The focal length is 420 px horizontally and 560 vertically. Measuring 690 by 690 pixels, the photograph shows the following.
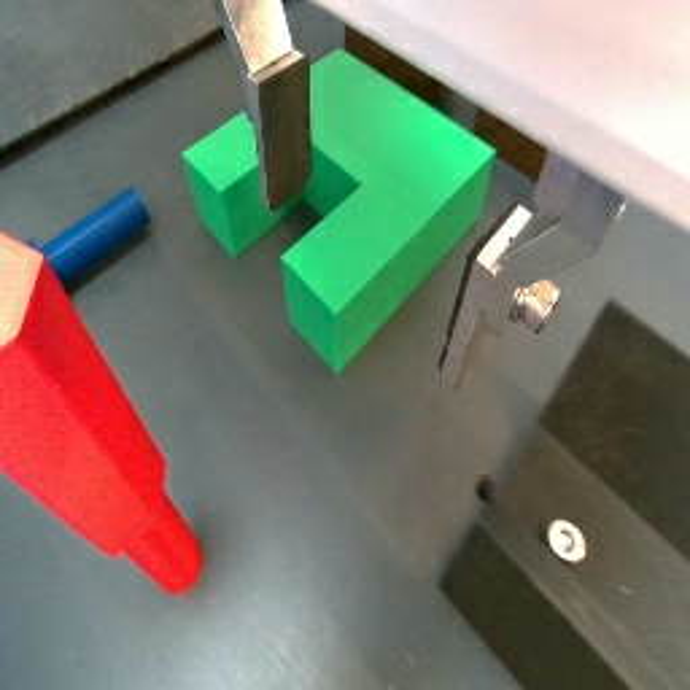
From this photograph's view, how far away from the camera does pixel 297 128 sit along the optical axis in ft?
0.523

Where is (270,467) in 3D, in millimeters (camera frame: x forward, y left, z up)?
(154, 24, -33)

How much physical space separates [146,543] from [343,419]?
0.256 feet

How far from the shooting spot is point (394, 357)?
6.86 inches

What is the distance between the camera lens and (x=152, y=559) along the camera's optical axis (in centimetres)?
11.1

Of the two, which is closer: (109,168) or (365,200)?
(365,200)

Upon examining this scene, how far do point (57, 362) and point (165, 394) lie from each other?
0.108m

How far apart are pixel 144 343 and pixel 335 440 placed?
8.8 cm

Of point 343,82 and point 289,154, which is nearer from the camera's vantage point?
point 289,154

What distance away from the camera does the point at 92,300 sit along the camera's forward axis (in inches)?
7.46

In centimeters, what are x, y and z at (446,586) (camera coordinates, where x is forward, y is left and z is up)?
(13.0, -3.4, -5.5)

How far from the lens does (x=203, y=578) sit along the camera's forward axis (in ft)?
0.449

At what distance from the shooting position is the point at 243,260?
0.200 metres

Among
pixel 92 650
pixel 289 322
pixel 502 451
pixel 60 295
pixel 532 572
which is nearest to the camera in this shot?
pixel 60 295

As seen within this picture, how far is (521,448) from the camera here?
0.487 ft

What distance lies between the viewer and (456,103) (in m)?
0.255

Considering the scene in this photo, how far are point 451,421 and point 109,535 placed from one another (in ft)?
0.384

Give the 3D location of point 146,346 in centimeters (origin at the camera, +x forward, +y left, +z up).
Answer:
(17.8, 8.0, 0.1)

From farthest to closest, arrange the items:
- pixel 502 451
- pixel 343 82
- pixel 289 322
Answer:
pixel 343 82 > pixel 289 322 > pixel 502 451

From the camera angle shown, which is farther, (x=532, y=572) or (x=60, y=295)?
(x=532, y=572)

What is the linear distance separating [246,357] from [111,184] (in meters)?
0.119

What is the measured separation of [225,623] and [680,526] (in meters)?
0.144

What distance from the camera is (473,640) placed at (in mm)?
128
